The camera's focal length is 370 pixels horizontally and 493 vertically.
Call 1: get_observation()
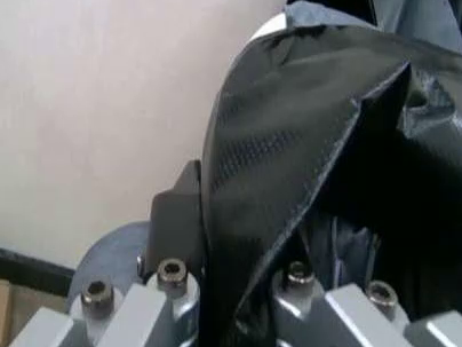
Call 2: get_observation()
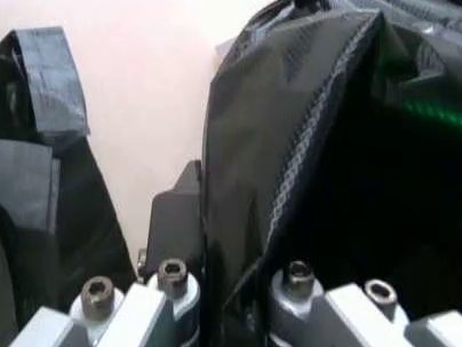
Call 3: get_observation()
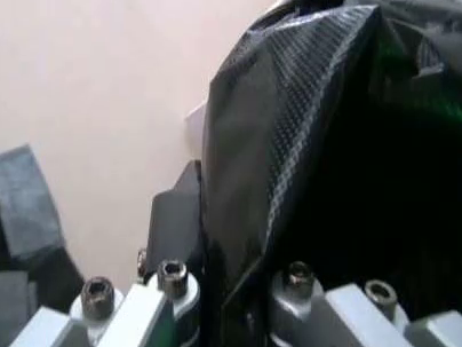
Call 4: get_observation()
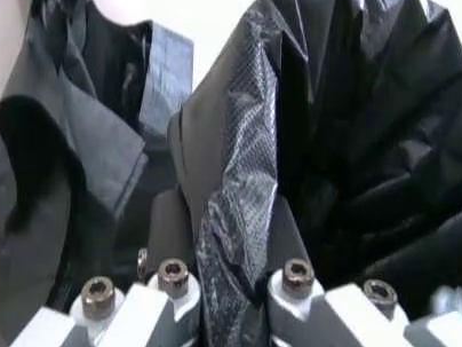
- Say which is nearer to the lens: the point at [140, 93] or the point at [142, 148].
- It looks like the point at [142, 148] is nearer.
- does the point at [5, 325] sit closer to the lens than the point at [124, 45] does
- Yes.
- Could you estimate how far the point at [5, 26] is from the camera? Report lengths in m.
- 0.351 m from the camera.
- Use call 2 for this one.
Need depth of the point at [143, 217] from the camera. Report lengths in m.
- I'd estimate 0.570 m.
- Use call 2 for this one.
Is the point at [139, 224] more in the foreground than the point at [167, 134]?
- Yes.
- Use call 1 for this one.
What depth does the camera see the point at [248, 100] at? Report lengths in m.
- The point at [248, 100] sits about 0.107 m away.
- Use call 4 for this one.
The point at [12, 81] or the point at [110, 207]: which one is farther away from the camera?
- The more distant is the point at [110, 207].
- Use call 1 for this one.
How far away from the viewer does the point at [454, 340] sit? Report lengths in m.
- 0.076 m from the camera.
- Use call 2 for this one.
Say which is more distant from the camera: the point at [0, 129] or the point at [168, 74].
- The point at [168, 74].
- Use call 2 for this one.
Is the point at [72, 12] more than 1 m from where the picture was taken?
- No.
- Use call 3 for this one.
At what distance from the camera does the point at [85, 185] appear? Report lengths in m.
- About 0.553 m.
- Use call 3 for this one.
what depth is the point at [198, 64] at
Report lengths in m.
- The camera is 0.969 m from the point at [198, 64].
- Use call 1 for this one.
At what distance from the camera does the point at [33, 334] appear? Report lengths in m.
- The camera is 0.068 m from the point at [33, 334].
